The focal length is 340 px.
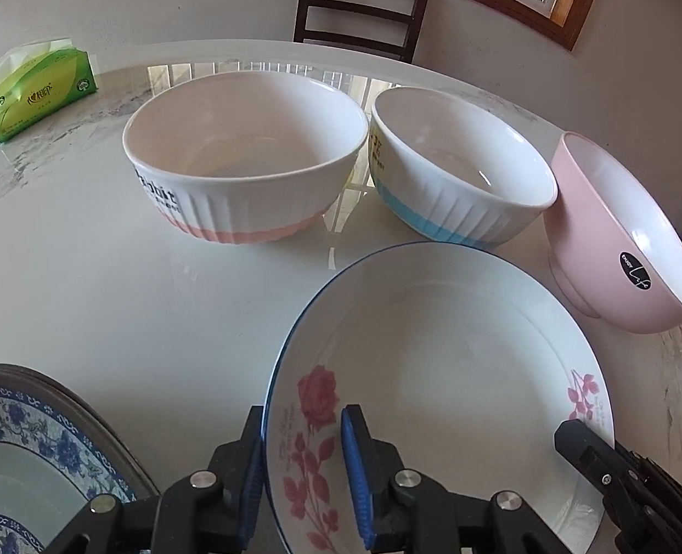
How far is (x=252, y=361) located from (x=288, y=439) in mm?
42

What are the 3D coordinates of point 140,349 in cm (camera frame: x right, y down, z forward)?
(-8.7, 3.0, 12.5)

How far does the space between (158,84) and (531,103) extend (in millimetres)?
1117

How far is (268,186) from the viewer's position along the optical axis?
113 mm

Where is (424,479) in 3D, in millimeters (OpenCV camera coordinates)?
(22, 49, 71)

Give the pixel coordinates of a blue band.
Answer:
(429, 225)

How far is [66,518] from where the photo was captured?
6.7cm

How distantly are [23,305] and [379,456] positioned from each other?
0.623 feet

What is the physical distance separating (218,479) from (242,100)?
18.6cm

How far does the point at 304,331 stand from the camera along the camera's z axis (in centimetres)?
11.9

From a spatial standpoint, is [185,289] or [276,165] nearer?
[185,289]

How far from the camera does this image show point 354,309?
0.138m

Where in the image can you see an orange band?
[255, 236]

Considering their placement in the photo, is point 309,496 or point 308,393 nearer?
point 309,496

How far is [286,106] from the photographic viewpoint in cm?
17.5

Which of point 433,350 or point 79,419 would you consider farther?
point 433,350

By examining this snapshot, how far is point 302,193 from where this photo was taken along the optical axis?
0.408 feet

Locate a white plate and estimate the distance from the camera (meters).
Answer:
(446, 351), 0.149 meters

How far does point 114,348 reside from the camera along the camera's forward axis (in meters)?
0.122

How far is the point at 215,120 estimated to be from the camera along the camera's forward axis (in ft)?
0.551
